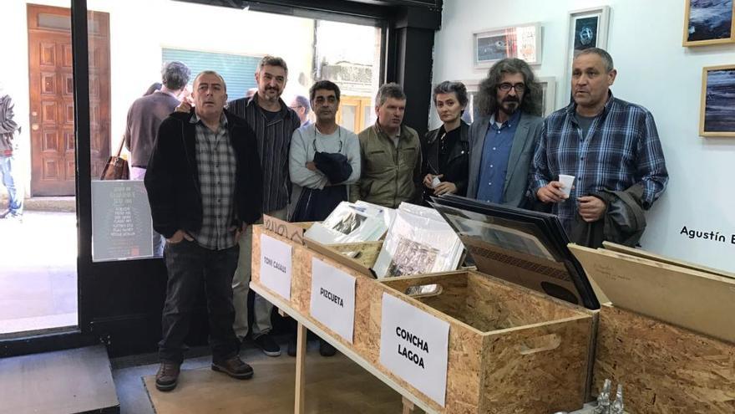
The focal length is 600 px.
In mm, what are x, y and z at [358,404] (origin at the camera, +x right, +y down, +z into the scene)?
(-41, 916, 2770)

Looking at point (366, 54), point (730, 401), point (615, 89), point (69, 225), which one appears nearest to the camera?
point (730, 401)

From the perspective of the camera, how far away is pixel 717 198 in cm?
221

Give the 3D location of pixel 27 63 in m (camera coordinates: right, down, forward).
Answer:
(-2.45, -1.04, 4.31)

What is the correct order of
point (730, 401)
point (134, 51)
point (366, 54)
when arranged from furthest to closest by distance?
1. point (366, 54)
2. point (134, 51)
3. point (730, 401)

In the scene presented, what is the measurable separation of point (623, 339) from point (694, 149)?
133 cm

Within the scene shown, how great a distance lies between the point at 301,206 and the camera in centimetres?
311

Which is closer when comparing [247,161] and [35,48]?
[247,161]

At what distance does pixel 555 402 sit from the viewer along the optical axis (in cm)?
126

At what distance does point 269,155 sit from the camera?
3.15 metres

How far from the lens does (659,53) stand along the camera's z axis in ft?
7.84

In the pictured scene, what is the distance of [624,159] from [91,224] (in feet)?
8.17

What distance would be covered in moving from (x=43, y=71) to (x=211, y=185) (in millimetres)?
2179

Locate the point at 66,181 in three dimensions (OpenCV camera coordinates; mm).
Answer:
(-1637, -136, 3242)

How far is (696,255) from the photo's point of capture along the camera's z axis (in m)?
2.29

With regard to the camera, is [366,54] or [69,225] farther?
[69,225]

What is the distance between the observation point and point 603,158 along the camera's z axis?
2293mm

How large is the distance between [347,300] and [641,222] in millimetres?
1252

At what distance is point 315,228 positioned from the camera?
2041 mm

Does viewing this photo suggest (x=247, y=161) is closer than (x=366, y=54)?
Yes

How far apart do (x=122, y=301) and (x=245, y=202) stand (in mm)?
885

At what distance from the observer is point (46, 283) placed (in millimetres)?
4027

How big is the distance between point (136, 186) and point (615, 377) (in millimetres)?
2525
